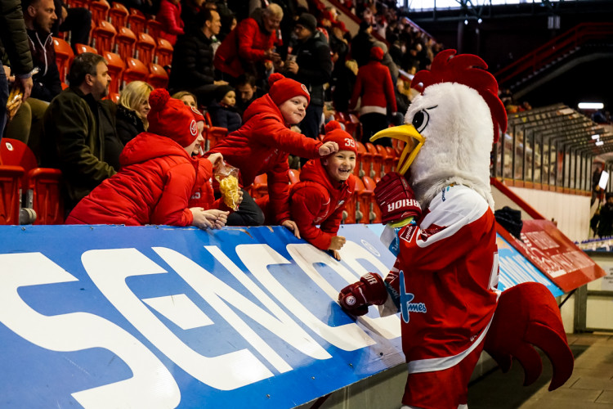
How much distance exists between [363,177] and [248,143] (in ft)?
16.9

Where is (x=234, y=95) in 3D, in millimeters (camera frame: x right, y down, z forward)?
(-759, -1158, 6988)

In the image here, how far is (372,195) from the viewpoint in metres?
8.43

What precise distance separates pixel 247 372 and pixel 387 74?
8497 millimetres

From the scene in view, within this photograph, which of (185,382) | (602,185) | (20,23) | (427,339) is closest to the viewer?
(185,382)

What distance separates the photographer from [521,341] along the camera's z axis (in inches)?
106

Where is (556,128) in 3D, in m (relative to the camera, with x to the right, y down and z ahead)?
(5.56, -1.70, 14.65)

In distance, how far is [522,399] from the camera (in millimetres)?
4637

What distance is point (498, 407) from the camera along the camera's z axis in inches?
173

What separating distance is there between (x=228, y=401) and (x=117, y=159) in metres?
2.98

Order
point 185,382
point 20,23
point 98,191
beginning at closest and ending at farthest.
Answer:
point 185,382
point 98,191
point 20,23

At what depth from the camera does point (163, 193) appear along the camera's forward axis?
291 centimetres

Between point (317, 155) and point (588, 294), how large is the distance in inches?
218

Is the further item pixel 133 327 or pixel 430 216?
pixel 430 216

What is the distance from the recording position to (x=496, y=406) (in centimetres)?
443

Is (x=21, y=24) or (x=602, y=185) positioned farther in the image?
(x=602, y=185)

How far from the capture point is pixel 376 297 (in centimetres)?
296

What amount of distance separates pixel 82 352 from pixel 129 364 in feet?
0.41

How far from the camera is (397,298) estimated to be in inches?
119

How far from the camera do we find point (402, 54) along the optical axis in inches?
587

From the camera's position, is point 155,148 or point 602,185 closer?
point 155,148

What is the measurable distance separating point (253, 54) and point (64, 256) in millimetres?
6188

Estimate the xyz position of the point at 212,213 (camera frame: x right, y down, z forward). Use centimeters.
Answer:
(-39, 4, 272)
